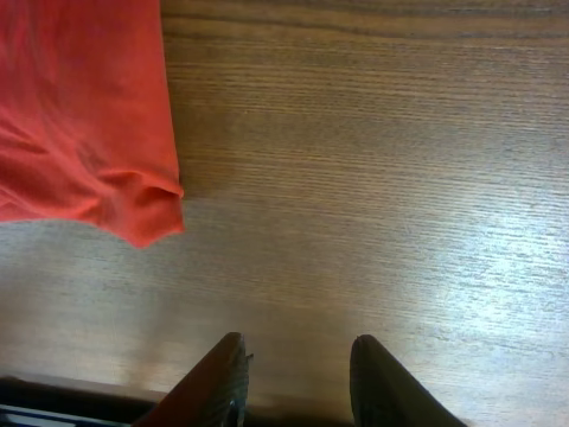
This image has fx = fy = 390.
Pixel (502, 55) sits 18.3 centimeters from the camera.
The distance from the camera to pixel (55, 52) comes out to 20.8 centimeters.
Depth-wise, of pixel (53, 387) and pixel (237, 291), the nearer is pixel (237, 291).
Of pixel (184, 276) and pixel (165, 365), the camera is farther from pixel (165, 365).
